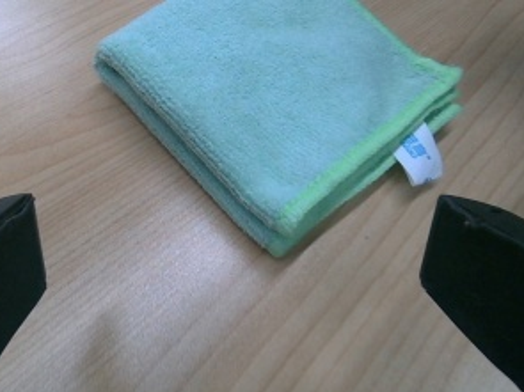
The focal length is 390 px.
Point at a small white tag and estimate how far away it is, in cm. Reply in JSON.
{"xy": [418, 155], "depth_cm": 15.7}
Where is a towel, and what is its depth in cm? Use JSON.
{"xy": [281, 93], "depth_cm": 15.5}
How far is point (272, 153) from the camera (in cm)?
14.1
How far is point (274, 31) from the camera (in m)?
0.171
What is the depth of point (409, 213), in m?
0.158
